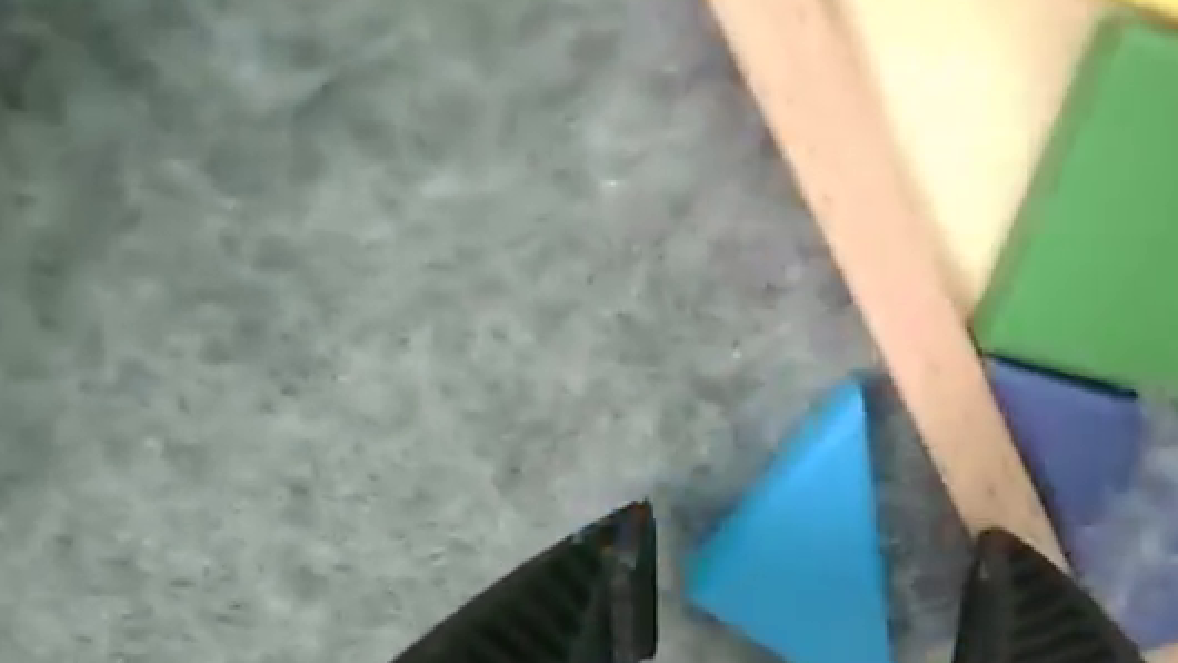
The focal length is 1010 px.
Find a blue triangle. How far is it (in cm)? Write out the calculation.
Location: (787, 570)
Endpoints: (689, 570), (879, 547)
Size in the image = √((879 − 689)² + (570 − 547)²) = 191 px
Actual size ≈ 2.4 cm
Distance from the camera = focal length × actual size / size in the image = 1010 × 2.4 / 191 = 12.7 cm
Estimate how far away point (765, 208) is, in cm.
11.0
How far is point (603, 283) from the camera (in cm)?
11.4
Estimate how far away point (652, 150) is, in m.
0.11
